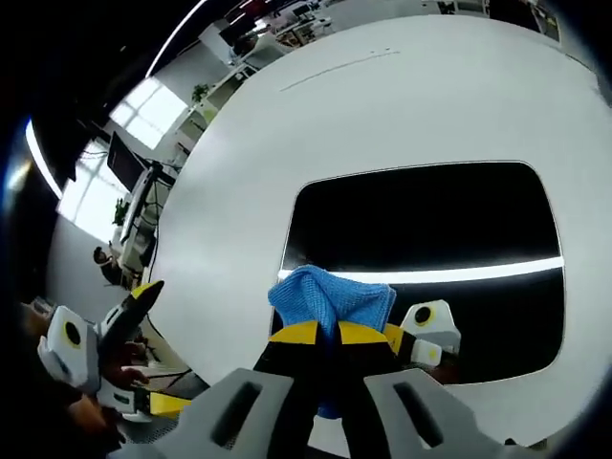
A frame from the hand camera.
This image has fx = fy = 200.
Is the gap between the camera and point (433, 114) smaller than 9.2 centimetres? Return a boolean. false
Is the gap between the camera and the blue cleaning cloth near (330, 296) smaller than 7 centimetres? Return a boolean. false
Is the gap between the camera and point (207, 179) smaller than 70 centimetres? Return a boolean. true
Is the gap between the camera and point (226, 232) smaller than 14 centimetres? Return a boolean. false
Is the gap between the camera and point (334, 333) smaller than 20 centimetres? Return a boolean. true
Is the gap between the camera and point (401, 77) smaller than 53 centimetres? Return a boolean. true
